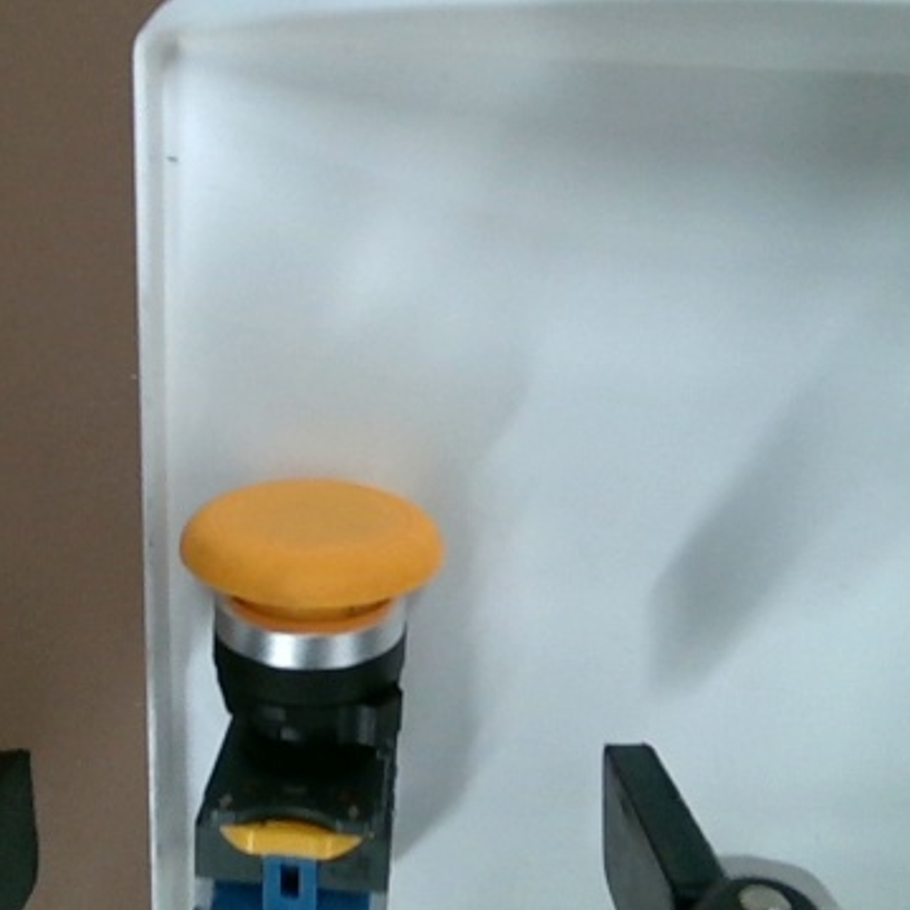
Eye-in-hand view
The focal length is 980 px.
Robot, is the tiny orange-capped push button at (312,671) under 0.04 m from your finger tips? Yes.
